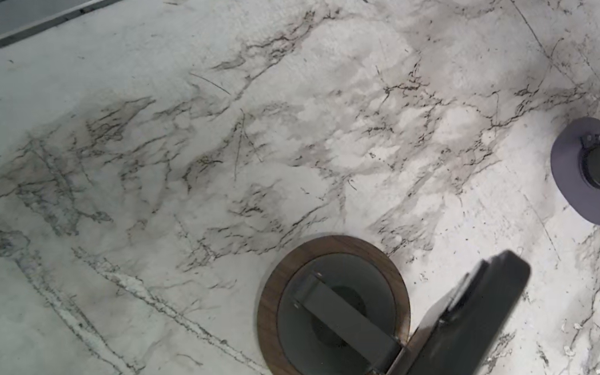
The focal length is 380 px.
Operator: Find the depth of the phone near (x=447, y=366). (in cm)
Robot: 7.6 centimetres.
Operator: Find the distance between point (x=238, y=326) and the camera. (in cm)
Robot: 23.8 centimetres.
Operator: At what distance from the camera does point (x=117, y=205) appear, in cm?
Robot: 25.4 centimetres.
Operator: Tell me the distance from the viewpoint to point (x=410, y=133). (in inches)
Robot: 10.6 inches.
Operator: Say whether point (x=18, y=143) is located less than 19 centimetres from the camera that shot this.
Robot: No.
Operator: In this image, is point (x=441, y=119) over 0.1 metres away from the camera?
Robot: Yes.
